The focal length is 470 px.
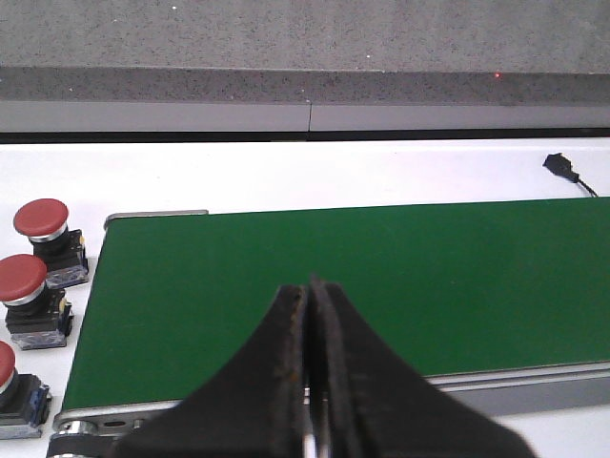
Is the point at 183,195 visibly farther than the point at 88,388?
Yes

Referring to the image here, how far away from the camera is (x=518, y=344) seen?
30.7 centimetres

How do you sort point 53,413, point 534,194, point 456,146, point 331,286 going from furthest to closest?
1. point 456,146
2. point 534,194
3. point 53,413
4. point 331,286

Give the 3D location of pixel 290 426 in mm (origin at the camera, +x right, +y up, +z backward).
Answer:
(-2, -28, -60)

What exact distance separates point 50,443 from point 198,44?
411mm

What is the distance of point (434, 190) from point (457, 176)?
1.63 inches

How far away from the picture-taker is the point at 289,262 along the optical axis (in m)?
0.35

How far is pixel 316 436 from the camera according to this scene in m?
0.10

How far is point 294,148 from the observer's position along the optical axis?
0.56 m

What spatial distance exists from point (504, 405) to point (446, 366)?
0.07 metres

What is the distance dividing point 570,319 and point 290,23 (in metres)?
0.44

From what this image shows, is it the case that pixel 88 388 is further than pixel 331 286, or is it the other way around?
pixel 88 388

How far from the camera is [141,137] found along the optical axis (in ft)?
1.80

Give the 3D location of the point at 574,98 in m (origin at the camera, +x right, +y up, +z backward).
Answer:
(0.325, 0.132, -0.571)

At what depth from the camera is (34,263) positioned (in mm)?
325

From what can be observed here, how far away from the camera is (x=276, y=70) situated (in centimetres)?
49.5

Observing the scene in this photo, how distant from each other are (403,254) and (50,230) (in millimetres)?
266

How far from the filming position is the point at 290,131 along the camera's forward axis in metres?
0.57

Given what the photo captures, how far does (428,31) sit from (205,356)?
47.9 cm

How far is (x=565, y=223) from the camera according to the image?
391 mm

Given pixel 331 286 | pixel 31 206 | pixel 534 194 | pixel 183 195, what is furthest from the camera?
pixel 534 194

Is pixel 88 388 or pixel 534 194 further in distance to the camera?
pixel 534 194

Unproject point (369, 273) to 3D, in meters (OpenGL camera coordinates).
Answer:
(0.046, -0.048, -0.343)
